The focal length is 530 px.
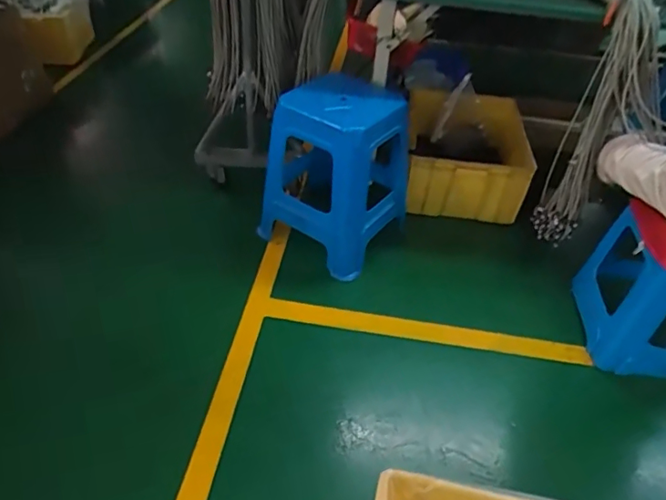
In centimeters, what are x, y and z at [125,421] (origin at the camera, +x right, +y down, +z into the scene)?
(-70.1, 58.0, 178.2)

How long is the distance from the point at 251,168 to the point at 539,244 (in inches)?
38.89

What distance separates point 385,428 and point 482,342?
1.381 feet

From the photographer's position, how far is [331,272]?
1.525 metres

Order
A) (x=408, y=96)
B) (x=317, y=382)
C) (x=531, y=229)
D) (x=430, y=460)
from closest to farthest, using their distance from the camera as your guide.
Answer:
1. (x=430, y=460)
2. (x=317, y=382)
3. (x=531, y=229)
4. (x=408, y=96)

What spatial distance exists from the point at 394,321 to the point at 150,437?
943mm

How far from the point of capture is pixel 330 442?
3.862ft

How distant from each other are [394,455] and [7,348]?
1.327 metres

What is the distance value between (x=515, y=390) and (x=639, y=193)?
0.561m

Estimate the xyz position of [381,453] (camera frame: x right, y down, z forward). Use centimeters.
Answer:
(10.7, 44.7, 116.4)

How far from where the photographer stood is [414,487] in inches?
34.79

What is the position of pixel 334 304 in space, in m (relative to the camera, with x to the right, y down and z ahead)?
(0.005, 0.156, 1.516)

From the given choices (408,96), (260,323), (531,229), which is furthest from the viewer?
(408,96)

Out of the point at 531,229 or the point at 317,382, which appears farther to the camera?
the point at 531,229

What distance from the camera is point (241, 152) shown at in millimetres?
1844

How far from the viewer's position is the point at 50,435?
1784mm

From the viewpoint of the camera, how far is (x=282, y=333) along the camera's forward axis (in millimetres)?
1468

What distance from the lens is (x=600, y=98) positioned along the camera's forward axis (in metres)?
1.362

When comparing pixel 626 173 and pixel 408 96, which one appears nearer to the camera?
pixel 626 173

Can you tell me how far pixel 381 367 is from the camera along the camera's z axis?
1.368m

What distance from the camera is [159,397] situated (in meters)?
1.809

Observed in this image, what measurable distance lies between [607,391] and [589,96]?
766 millimetres
